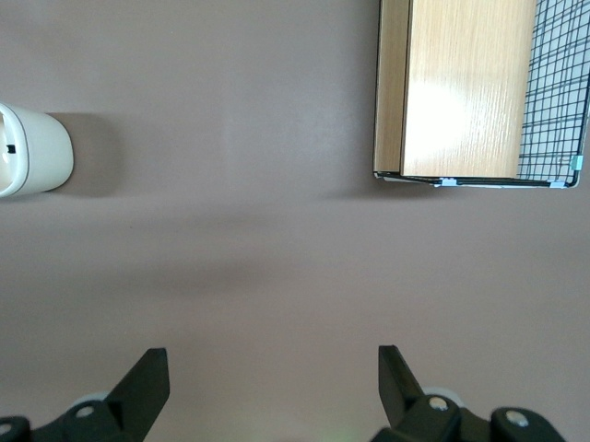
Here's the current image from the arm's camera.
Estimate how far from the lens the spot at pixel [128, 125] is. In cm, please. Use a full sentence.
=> The distance from the camera to the spot at pixel [128, 125] is 58.5 cm.
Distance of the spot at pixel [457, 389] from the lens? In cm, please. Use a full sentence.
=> From where the picture was taken, the spot at pixel [457, 389] is about 69.8 cm away.
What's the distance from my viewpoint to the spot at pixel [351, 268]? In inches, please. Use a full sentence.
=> The spot at pixel [351, 268] lies at roughly 25.4 in from the camera.
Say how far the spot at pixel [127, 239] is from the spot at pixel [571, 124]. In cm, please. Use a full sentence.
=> In the real scene, the spot at pixel [127, 239] and the spot at pixel [571, 124] are separated by 65.7 cm, point to point.
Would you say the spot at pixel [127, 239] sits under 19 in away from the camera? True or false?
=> False
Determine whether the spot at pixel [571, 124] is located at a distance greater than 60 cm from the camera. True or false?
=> False
